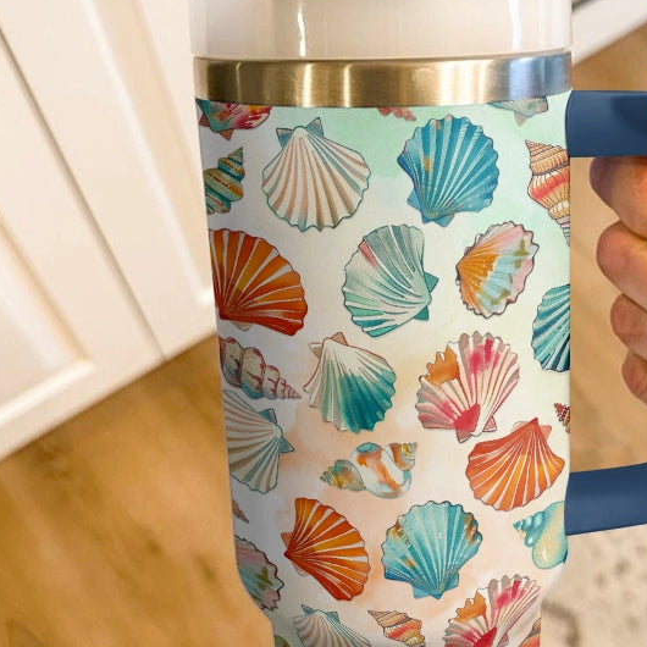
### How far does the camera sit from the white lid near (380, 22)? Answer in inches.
12.2

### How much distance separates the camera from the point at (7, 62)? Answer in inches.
22.1

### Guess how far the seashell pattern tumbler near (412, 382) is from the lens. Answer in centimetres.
33.0

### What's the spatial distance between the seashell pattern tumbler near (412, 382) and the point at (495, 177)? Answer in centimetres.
5.7

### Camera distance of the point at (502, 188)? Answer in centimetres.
32.5

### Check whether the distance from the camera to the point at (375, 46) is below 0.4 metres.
yes

